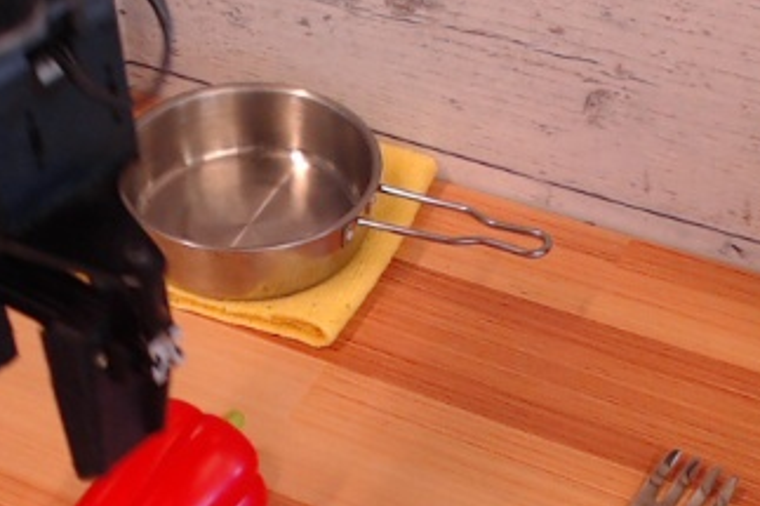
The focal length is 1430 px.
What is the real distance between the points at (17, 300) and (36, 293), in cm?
1.0
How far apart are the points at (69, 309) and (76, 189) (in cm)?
3.1
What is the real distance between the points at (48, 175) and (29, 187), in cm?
0.6
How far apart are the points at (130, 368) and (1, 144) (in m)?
0.058
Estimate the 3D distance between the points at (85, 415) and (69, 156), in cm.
5.9
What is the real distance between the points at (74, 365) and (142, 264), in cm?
3.2
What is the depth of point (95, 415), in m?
0.330
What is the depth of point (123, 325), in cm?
32.0
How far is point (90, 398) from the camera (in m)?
0.326
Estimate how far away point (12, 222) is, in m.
0.319
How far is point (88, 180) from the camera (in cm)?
33.4
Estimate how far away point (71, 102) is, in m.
0.320
